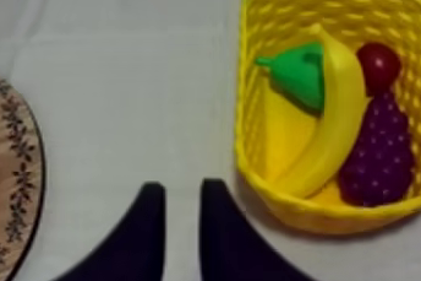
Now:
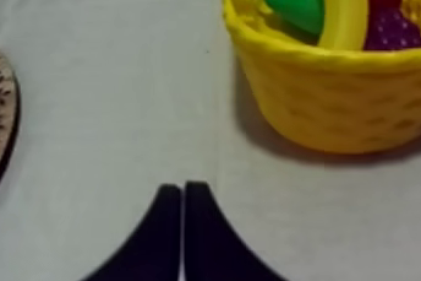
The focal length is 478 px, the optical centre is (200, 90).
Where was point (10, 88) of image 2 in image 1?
[34, 143]
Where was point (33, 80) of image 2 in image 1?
[54, 130]
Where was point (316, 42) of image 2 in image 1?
[314, 112]
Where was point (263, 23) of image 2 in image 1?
[267, 85]
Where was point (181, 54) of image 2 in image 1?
[191, 114]
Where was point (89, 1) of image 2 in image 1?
[102, 37]
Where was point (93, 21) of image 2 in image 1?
[106, 63]
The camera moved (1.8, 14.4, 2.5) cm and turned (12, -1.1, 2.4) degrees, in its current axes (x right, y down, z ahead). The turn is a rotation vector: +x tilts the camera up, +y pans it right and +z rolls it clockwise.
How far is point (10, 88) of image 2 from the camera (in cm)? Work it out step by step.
In image 1: (34, 143)
Lens distortion: too large to triangulate
Depth by eye ≈ 38.0 cm
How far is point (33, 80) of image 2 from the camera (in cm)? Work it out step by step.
In image 1: (54, 130)
Lens distortion: too large to triangulate
Depth by eye ≈ 40.0 cm
